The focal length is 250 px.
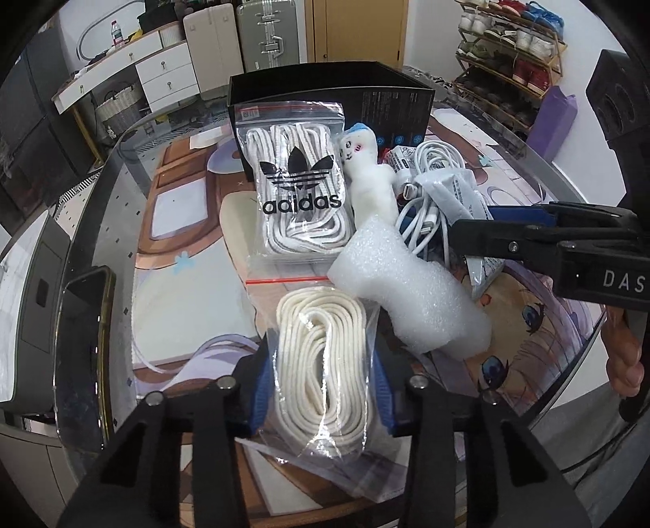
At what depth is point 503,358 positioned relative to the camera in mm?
117

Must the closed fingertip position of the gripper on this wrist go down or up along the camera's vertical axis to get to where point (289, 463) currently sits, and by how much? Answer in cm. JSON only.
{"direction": "down", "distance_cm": 6.1}

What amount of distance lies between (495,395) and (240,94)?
0.29m

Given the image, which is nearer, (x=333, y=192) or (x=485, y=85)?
(x=333, y=192)

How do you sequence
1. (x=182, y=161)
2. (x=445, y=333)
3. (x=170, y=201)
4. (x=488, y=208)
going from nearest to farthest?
(x=445, y=333)
(x=488, y=208)
(x=170, y=201)
(x=182, y=161)

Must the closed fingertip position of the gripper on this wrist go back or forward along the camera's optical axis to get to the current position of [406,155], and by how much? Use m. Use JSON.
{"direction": "forward", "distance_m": 0.047}

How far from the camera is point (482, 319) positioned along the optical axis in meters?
0.10

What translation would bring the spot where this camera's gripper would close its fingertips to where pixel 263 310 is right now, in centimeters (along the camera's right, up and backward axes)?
(-3.4, 1.1, -0.8)

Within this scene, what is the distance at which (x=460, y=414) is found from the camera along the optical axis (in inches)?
2.44

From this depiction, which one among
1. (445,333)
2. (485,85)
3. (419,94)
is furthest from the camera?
(485,85)

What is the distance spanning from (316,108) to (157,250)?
16.0 cm

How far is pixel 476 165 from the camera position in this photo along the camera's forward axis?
0.22 meters

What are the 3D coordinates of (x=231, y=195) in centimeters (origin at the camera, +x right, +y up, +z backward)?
(-7.6, 6.2, -19.0)

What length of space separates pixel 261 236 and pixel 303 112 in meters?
0.10

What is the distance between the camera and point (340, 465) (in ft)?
0.31

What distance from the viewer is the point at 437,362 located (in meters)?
0.12

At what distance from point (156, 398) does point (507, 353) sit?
180 mm

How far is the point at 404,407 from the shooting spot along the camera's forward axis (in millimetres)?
68

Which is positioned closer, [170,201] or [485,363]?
[485,363]

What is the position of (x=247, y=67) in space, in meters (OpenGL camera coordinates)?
(-0.457, 1.211, -1.076)

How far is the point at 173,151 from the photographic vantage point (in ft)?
0.80

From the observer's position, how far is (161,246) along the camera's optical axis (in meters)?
0.17

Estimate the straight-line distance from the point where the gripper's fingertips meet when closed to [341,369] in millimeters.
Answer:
32

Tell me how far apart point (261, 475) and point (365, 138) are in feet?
0.67

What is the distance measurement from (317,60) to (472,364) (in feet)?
7.39

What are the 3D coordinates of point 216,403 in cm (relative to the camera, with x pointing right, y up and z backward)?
(-3.3, -4.1, -6.4)
